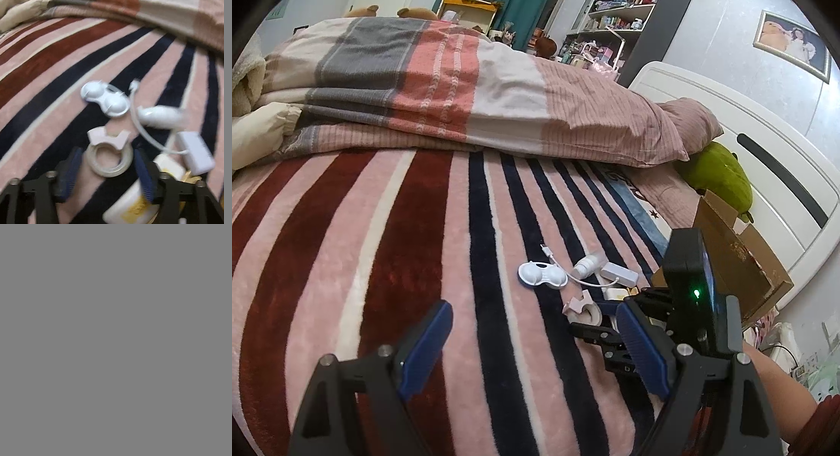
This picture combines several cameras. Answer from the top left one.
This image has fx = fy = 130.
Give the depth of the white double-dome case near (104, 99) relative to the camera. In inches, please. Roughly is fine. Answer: The white double-dome case near (104, 99) lies at roughly 6 in from the camera.
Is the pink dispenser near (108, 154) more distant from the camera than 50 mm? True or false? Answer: true
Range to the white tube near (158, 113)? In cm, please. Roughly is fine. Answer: The distance between the lens and the white tube near (158, 113) is 13 cm.
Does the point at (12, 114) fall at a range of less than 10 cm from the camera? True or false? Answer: false
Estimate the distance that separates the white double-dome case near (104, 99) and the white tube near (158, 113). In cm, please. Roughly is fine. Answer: The distance from the white double-dome case near (104, 99) to the white tube near (158, 113) is 6 cm.
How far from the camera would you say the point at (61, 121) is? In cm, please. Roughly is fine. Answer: In camera coordinates, the point at (61, 121) has a depth of 14 cm.
